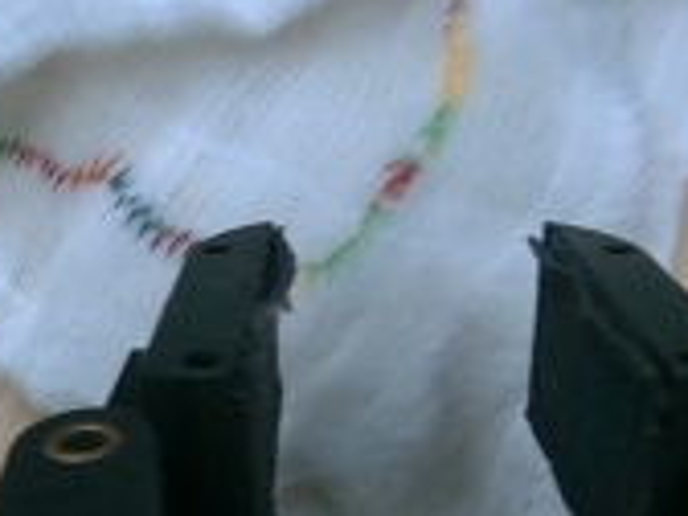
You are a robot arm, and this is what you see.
**Question:** depth from camera for the spot at pixel (59, 501)
Round it.
**Answer:** 7 cm.

**Question:** depth from camera for the cloth near (341, 100)
Round it.
**Answer:** 14 cm.

**Question:** depth from camera for the spot at pixel (51, 284)
Round it.
**Answer:** 12 cm.

